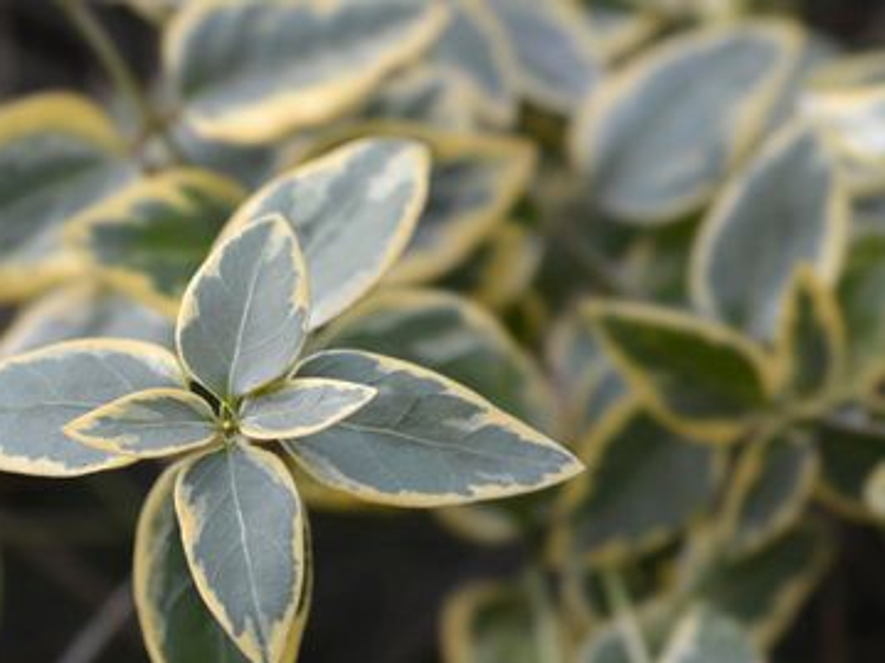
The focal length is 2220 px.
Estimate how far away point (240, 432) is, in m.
0.281
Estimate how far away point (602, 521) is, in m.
0.379
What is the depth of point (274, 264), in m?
0.280
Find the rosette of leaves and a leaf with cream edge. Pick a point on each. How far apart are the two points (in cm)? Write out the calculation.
Rosette of leaves: at (252, 430), depth ≈ 27.6 cm
Leaf with cream edge: at (203, 644), depth ≈ 29.1 cm
Difference across the image ≈ 2.9 cm
Depth difference = 29.1 - 27.6 = 1.5 cm
Distance = sqrt(difference across the image^2 + depth difference^2) = sqrt(2.9^2 + 1.5^2) = 3.3 cm
